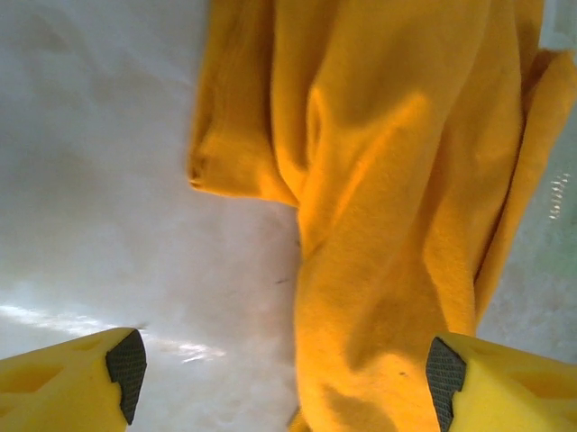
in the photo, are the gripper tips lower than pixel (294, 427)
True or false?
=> False.
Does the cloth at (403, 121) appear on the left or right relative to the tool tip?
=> Looks like right.
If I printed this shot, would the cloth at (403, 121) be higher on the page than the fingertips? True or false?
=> True.
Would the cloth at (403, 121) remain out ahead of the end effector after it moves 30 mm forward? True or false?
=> true
